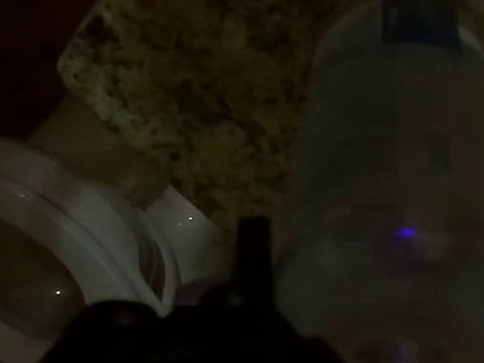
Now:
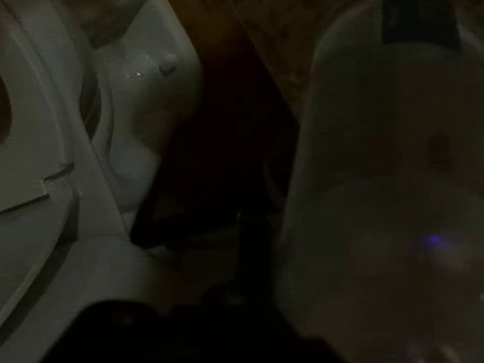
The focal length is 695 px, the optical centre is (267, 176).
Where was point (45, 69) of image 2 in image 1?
[102, 248]
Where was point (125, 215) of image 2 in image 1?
hidden
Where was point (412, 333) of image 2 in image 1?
moved
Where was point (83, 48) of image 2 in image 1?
[132, 217]
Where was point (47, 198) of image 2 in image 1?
hidden
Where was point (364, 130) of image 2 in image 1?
moved
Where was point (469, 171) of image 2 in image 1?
moved
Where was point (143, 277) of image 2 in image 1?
out of view
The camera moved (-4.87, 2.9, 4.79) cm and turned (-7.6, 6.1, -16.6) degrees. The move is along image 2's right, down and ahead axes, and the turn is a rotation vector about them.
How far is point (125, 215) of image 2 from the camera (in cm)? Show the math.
Same point in image 1: hidden, so can't triangulate
Estimated depth ≈ 113.2 cm
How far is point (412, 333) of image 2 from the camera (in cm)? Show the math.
Same point in image 1: it moved, so can't triangulate
Estimated depth ≈ 12.6 cm
